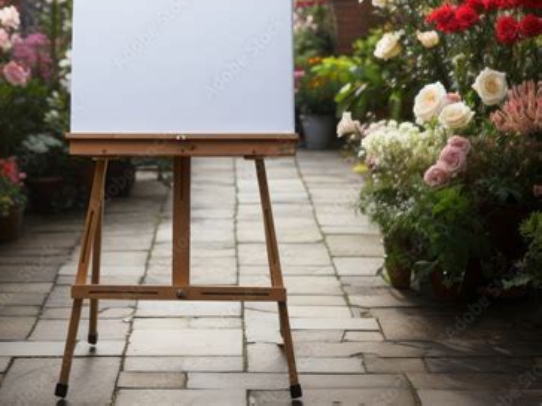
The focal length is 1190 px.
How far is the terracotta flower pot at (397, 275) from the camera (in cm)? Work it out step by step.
Endpoints: (397, 258), (397, 289)
Physical span ≈ 12.8 cm
Apparent span = 289 - 258 = 31 px
Depth = focal length · physical span / apparent span = 1190 · 12.8 / 31 = 491.4 cm
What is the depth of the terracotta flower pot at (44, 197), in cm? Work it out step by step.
Endpoints: (44, 176), (44, 215)
Physical span ≈ 22.2 cm
Apparent span = 215 - 176 = 39 px
Depth = focal length · physical span / apparent span = 1190 · 22.2 / 39 = 677.4 cm
